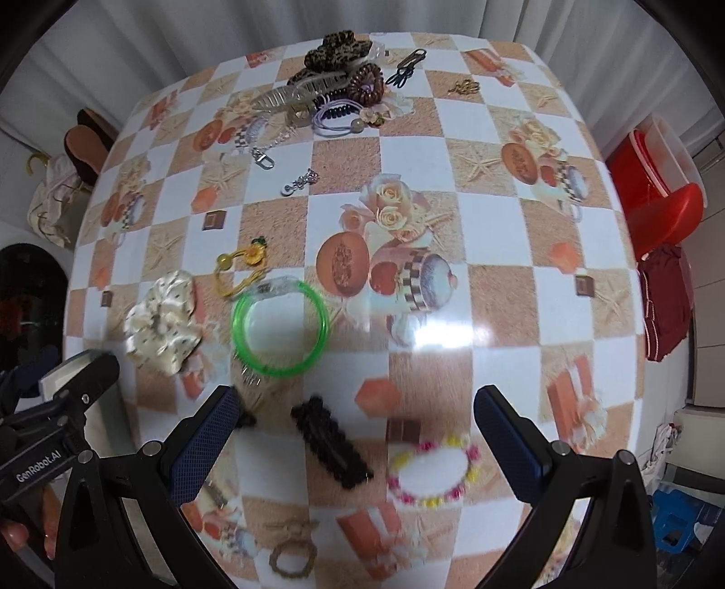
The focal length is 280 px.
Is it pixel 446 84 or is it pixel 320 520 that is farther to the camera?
pixel 446 84

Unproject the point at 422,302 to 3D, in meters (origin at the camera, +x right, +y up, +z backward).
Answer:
(0.051, 0.005, -0.204)

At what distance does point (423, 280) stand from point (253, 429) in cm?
18.0

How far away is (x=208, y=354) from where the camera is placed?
0.704 feet

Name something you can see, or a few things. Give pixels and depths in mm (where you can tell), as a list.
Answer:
- black hair clip (333,442): 187 mm
- green bangle (279,326)

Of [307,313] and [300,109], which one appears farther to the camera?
[300,109]

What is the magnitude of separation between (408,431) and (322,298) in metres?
0.121

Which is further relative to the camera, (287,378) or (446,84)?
(446,84)

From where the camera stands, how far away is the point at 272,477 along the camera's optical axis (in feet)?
0.639

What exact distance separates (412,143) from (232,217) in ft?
0.599

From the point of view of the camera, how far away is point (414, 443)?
0.622 feet

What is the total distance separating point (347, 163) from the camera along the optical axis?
228 millimetres

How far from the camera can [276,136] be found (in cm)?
24.2

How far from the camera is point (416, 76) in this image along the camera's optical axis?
24.1 centimetres

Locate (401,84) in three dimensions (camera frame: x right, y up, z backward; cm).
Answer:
(5.3, 25.8, -24.0)

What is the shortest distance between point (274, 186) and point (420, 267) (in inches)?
5.92

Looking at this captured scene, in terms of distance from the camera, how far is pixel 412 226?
21.3cm

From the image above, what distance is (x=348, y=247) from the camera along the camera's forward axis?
0.216m
